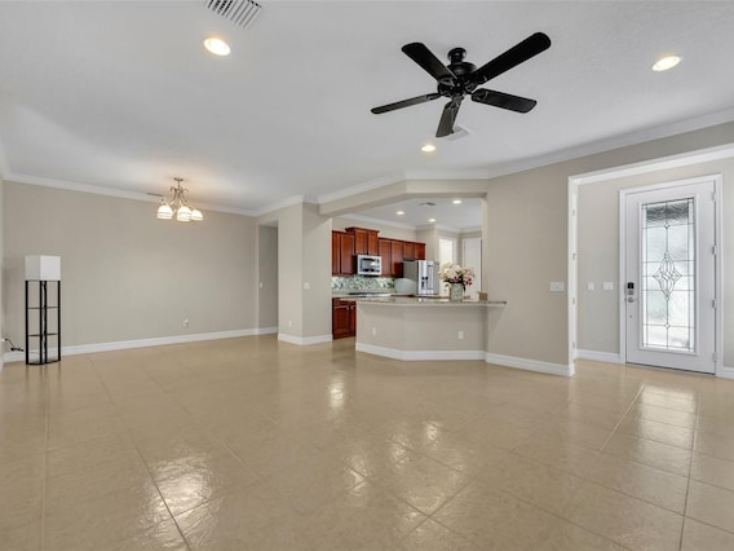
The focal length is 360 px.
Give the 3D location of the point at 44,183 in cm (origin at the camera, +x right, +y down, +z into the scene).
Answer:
(-484, -139, 566)

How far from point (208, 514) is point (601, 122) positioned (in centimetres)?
443

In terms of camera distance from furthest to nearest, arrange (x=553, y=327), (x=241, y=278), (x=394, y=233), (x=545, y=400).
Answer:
(x=394, y=233) > (x=241, y=278) > (x=553, y=327) > (x=545, y=400)

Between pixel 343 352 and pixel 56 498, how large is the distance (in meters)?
4.12

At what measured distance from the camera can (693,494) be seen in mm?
1916

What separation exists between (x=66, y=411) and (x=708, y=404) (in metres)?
6.00

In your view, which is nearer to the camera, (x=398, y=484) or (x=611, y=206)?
(x=398, y=484)

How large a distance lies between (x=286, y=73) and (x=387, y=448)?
285 cm

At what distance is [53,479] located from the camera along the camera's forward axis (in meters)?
2.26

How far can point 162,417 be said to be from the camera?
10.6ft

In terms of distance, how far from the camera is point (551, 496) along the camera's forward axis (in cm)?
193

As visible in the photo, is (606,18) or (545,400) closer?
(606,18)

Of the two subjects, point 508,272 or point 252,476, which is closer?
point 252,476

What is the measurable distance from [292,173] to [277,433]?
3.68 m

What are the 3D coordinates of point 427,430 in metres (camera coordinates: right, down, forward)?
(0.48, 1.23, 2.83)

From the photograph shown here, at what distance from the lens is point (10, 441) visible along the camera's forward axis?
2.78 metres

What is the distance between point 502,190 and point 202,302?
592 cm

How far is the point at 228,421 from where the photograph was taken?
122 inches

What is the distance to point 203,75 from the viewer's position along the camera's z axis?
9.15 feet

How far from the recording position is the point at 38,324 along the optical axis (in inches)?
221

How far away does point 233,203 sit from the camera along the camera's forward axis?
7.31 meters

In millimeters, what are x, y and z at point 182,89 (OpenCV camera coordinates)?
(-1492, -1511, 2999)

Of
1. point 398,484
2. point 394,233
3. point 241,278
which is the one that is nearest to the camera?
point 398,484
